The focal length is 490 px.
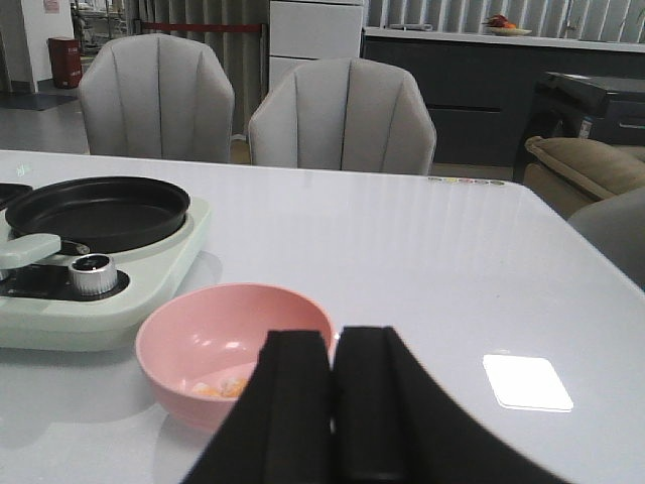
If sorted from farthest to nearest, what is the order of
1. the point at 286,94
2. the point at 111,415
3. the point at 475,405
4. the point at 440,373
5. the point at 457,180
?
the point at 286,94, the point at 457,180, the point at 440,373, the point at 475,405, the point at 111,415

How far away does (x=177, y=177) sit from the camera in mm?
821

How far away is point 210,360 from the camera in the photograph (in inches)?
14.76

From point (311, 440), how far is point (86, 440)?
1.012 ft

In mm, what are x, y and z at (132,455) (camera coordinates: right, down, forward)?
(-118, 142, 315)

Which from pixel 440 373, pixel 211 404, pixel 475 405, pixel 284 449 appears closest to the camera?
pixel 284 449

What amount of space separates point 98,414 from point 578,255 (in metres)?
0.570

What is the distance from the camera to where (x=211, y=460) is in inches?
2.74

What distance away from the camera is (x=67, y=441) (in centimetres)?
32.3

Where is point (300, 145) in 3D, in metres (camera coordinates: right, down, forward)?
(-0.051, -0.227, 1.333)

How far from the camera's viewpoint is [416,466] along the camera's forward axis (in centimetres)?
7.2

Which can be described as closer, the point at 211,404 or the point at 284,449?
the point at 284,449

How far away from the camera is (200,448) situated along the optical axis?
1.061 feet

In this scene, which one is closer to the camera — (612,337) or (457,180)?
(612,337)

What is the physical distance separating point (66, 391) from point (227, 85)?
1.441m

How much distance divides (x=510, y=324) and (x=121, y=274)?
355 mm

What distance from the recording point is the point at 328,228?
0.663 metres

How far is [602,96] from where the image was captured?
163.1 cm

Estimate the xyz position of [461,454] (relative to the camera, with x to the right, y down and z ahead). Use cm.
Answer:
(1.9, 3.1, 6.9)

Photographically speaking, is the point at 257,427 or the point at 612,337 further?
the point at 612,337

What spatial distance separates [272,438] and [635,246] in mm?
732

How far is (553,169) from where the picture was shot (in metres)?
1.508

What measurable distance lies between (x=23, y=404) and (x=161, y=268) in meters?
0.134
